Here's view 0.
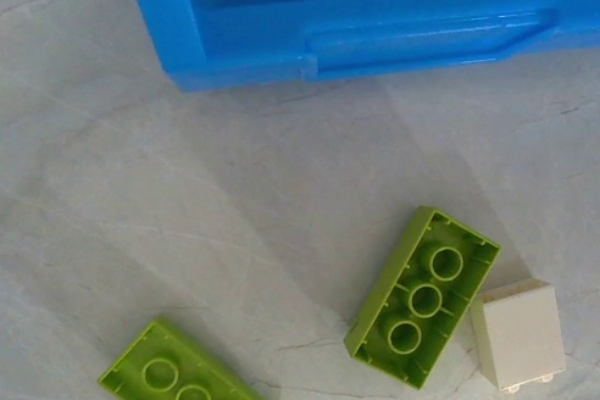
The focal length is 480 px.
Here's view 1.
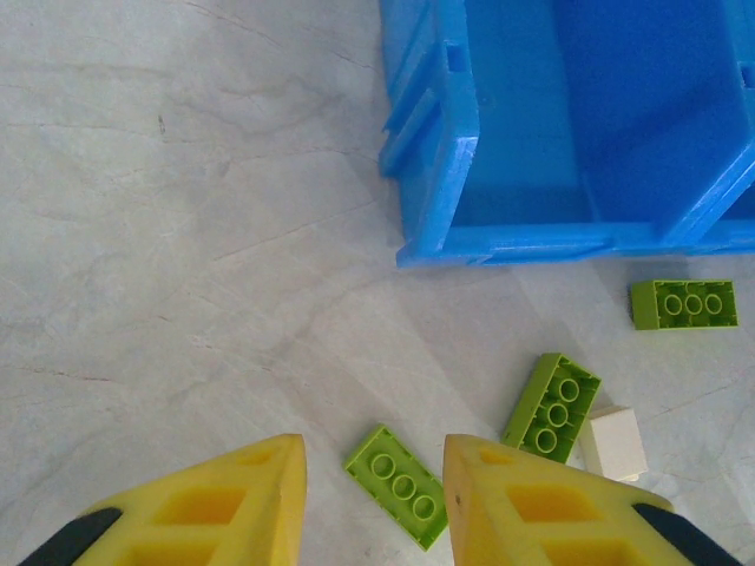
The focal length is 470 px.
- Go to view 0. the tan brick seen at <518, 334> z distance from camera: 19.5 cm.
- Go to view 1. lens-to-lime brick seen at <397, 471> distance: 24.8 cm.
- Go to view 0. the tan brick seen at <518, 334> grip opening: 3.5 cm.
